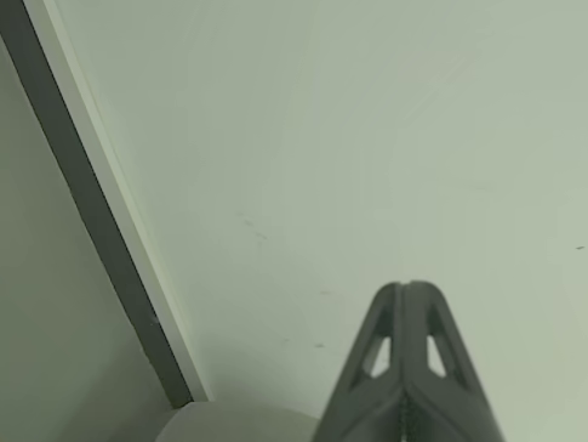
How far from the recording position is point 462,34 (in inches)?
21.44

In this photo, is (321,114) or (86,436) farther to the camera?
(86,436)

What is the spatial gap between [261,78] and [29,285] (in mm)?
351

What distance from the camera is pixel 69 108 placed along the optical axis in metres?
0.66

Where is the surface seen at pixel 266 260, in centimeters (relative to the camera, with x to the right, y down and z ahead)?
(-3.0, 4.7, 70.6)

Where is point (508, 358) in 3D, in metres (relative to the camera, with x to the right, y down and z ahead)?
(0.242, 0.154, 0.626)

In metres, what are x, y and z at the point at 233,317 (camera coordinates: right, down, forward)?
(-0.073, 0.121, 0.755)

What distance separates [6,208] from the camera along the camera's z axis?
2.215 feet

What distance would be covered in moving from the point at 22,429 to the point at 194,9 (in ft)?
1.56

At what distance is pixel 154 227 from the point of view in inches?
28.03

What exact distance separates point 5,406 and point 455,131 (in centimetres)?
54.8

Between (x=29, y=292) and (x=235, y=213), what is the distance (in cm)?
24.5

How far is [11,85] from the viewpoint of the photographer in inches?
26.82

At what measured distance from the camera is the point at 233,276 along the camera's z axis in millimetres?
724

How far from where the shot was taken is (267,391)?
0.80m

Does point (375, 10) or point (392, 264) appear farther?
point (392, 264)

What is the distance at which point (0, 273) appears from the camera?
2.189 feet

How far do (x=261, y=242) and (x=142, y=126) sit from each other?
173 mm

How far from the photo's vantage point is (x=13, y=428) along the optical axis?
2.163 feet

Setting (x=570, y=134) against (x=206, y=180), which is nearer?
(x=570, y=134)

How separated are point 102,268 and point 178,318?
0.357 ft
